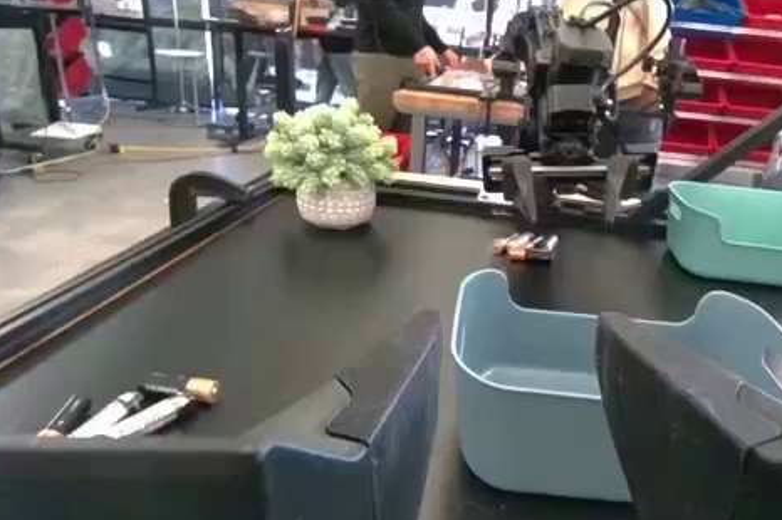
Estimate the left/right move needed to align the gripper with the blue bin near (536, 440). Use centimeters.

Right: 2.0 cm.

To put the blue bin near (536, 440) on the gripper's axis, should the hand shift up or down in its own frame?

Down.

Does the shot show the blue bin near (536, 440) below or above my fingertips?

Below.

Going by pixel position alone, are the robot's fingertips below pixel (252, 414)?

No.

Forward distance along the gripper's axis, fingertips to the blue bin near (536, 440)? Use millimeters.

Approximately 111 mm.

